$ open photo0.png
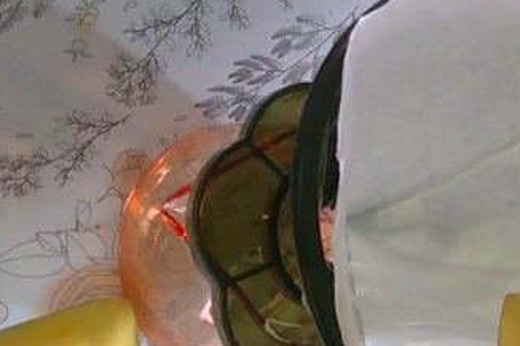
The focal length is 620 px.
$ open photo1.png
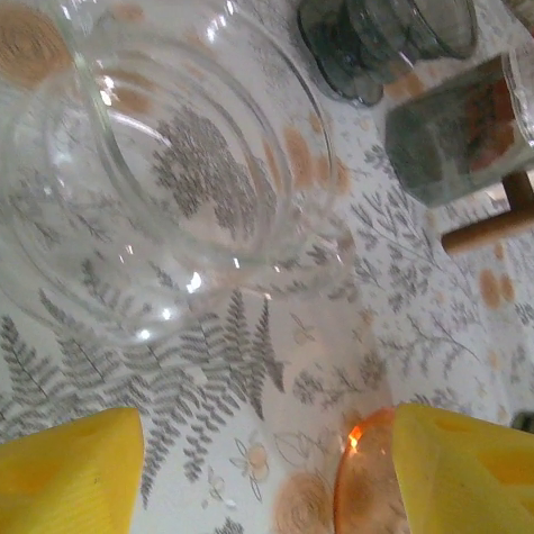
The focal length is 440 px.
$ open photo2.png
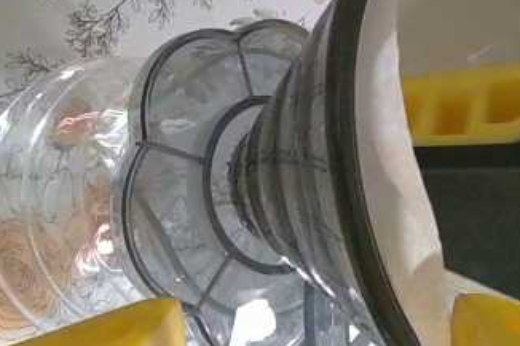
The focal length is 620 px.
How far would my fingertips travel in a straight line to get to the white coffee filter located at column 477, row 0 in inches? 3 inches
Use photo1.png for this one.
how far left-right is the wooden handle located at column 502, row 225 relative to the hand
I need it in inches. 7 inches to the right
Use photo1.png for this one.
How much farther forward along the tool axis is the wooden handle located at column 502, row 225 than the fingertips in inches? 9 inches
